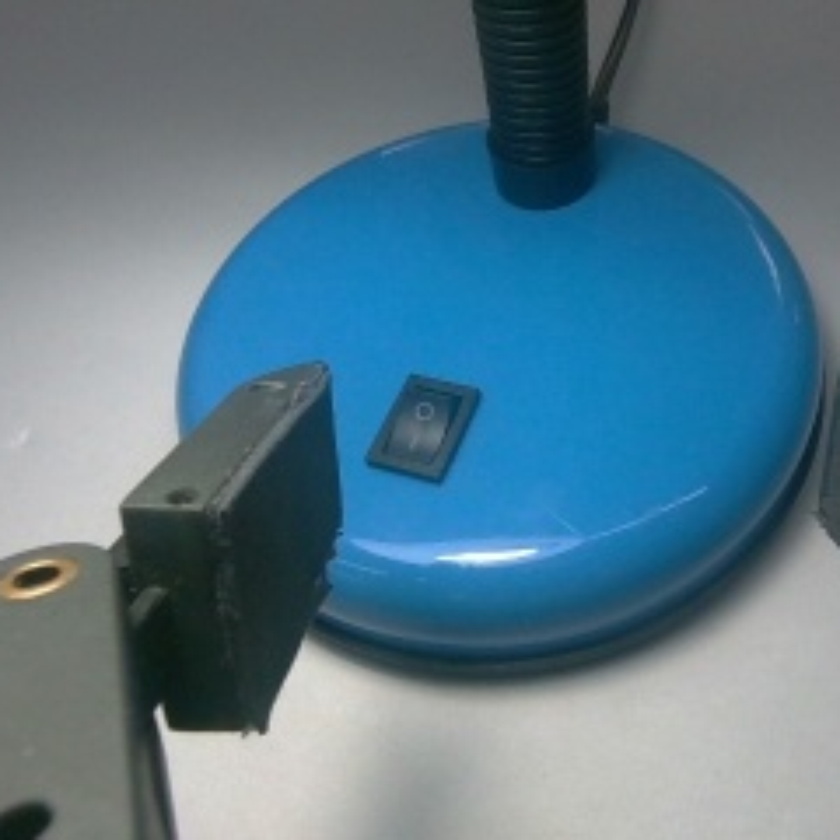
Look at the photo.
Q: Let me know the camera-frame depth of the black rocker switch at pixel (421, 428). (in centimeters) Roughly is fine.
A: about 14 centimeters
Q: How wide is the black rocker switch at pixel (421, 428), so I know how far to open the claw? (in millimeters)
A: about 15 millimeters
